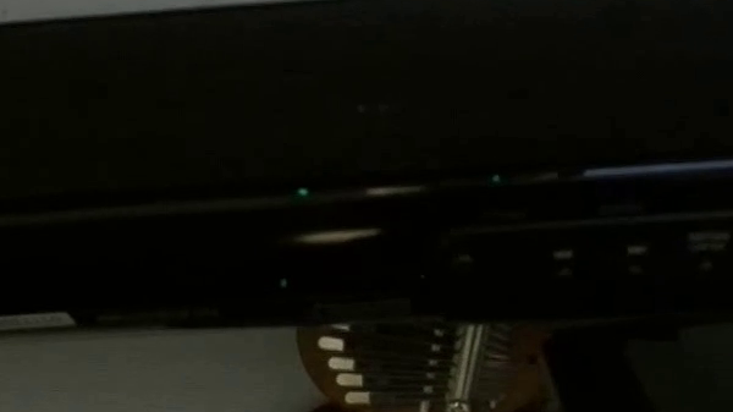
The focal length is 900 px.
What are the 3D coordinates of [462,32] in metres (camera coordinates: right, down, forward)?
(0.020, -0.035, 0.184)

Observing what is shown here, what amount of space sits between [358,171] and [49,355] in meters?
0.156

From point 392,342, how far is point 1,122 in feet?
0.329

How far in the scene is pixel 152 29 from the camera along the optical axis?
199mm

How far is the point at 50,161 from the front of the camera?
7.08 inches

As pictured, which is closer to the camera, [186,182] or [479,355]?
[186,182]

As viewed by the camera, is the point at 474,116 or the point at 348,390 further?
the point at 348,390

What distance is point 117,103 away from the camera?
0.612 ft

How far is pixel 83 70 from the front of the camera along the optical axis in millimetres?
194

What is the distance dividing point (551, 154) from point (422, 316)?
4.2cm

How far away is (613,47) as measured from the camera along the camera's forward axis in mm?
176

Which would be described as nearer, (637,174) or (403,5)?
(637,174)

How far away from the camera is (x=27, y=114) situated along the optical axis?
0.618ft

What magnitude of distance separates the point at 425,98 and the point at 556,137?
0.027m

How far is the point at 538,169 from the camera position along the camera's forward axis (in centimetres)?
16.1

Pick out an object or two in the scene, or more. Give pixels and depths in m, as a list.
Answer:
- brown kalimba (434, 378): 0.226 m

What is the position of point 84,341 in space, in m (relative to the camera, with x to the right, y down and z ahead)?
(-0.085, 0.042, 0.276)

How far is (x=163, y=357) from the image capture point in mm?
276
